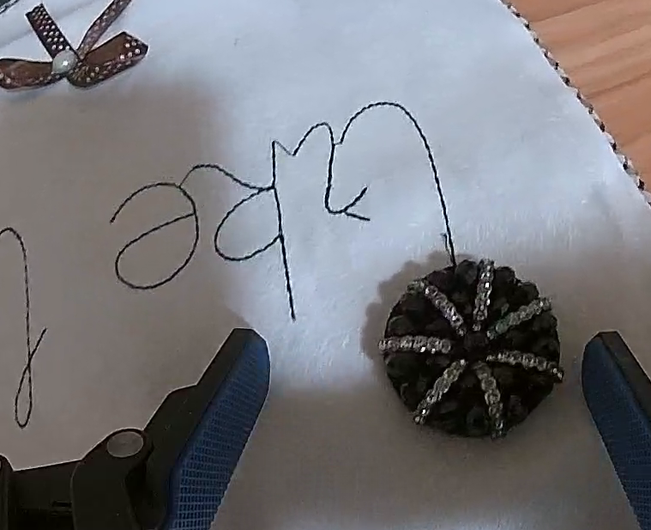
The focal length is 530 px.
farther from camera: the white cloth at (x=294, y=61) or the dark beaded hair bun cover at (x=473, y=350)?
the white cloth
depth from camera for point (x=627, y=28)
16.0 cm
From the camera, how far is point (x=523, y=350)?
11.0 cm
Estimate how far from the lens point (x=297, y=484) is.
11.5 cm
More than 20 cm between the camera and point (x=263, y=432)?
no
